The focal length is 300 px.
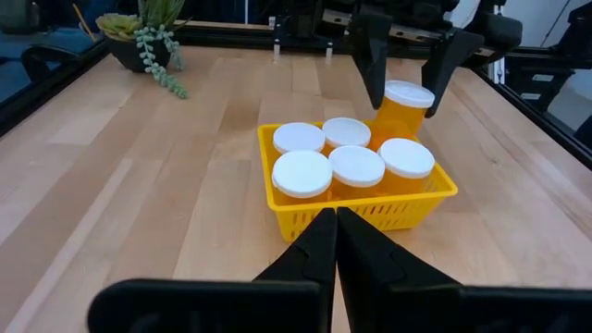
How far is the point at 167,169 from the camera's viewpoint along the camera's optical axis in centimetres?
32.0

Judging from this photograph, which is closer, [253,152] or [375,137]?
[375,137]

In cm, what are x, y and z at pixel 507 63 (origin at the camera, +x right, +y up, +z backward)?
(45.0, 22.8, -64.0)

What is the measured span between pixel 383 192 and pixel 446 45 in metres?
0.151

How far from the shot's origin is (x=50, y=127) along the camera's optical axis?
36.3cm

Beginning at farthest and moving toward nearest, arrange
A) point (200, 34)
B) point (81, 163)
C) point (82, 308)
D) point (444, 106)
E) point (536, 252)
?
point (200, 34) → point (444, 106) → point (81, 163) → point (536, 252) → point (82, 308)

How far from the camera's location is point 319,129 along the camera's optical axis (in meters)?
0.303

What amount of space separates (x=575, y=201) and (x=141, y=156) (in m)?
0.481

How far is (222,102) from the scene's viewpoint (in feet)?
1.448

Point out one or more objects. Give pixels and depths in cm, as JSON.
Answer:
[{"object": "sixth pill bottle", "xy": [406, 115], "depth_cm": 26.3}]

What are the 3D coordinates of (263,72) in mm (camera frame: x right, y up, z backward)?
(-63, 171, -530)

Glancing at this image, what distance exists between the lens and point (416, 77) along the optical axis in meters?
0.561

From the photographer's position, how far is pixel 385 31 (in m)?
0.264

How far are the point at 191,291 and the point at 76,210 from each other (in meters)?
0.300

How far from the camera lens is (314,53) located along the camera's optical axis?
61.5 centimetres

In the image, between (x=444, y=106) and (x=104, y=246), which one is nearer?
(x=104, y=246)

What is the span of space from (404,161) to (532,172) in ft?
0.756

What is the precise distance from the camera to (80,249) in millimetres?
234
